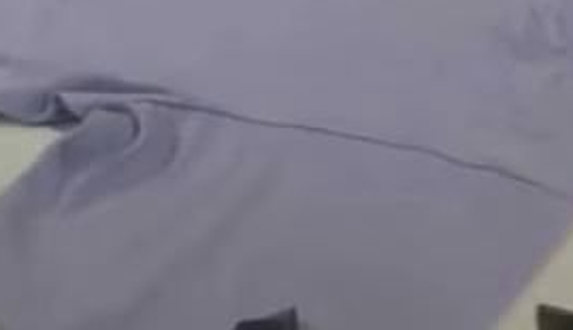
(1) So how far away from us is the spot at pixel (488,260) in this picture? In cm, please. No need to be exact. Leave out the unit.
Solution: 27
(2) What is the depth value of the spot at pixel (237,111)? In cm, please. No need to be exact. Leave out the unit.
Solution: 34
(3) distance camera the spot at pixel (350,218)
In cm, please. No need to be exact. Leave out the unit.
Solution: 29
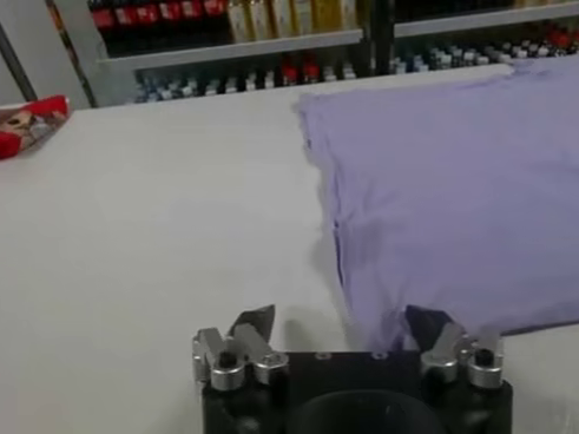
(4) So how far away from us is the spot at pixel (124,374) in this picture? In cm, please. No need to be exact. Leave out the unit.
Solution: 24
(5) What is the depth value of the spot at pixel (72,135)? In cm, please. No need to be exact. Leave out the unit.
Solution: 58
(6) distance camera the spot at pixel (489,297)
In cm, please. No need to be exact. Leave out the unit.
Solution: 25
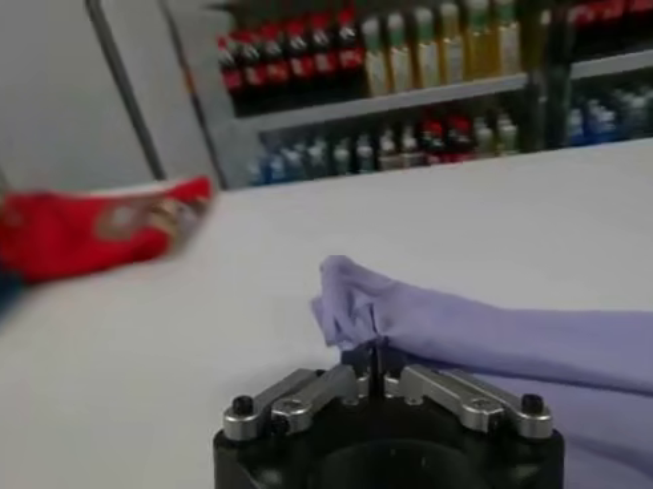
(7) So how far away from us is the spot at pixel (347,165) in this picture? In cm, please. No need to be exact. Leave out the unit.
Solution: 142
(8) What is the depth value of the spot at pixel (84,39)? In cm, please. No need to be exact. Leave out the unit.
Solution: 195
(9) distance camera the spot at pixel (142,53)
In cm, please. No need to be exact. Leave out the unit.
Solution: 196
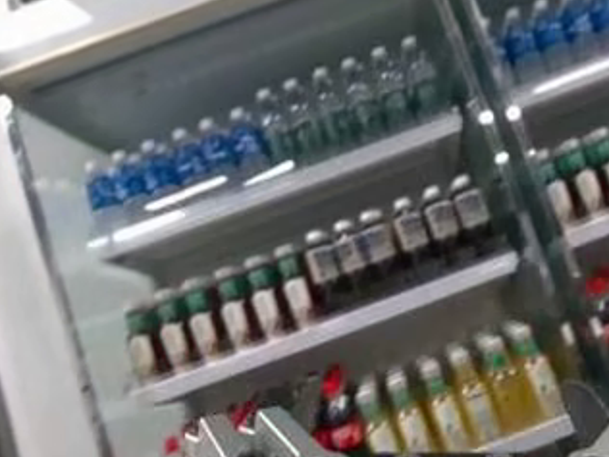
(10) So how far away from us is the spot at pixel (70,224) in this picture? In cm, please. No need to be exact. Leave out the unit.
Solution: 152
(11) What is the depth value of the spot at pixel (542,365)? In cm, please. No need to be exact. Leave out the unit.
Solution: 131
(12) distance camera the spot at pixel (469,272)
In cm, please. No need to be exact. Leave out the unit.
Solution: 136
